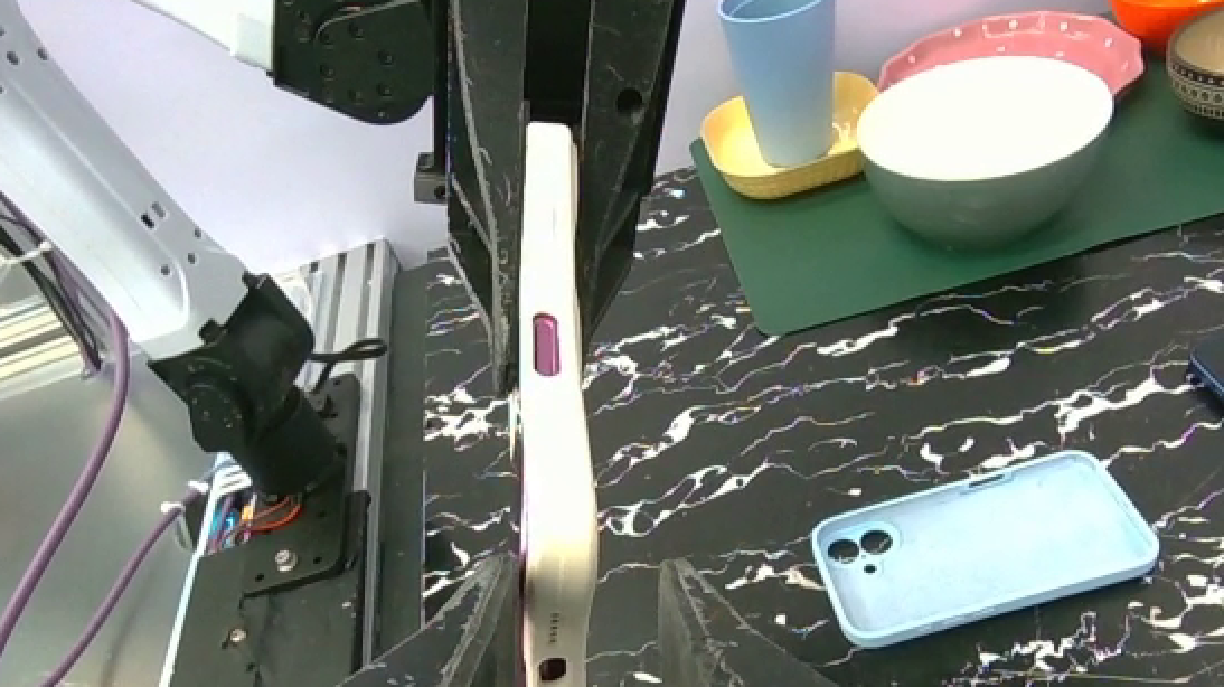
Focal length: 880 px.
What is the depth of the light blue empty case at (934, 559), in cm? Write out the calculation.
Real size ~ 15.3 cm
Edge pixels: (827, 589), (1133, 505)
Size in pixels = sqrt((1133 - 827)**2 + (589 - 505)**2) = 317 px
Depth = focal length * real size / size in pixels = 880 * 15.3 / 317 = 42.5 cm
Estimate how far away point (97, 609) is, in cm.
59.3
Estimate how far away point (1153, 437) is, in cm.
45.7
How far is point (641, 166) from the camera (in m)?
0.27
